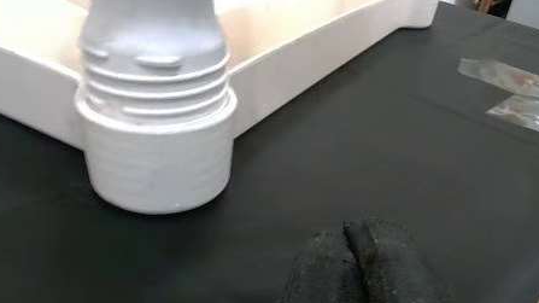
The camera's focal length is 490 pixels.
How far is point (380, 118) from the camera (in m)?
0.336
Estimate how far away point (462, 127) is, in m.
0.347
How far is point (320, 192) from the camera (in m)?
0.254
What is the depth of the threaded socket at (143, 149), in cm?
20.9
